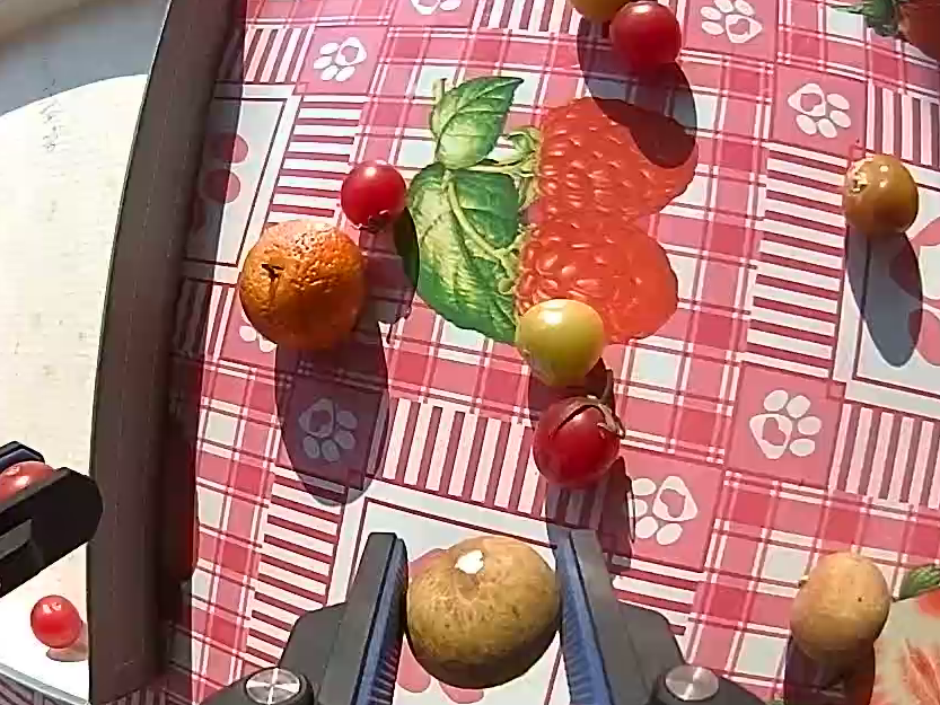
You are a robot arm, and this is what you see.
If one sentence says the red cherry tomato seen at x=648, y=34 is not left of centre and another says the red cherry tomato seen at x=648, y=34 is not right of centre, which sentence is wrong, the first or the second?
The second
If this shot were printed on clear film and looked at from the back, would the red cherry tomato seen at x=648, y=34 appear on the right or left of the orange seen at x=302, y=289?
Left
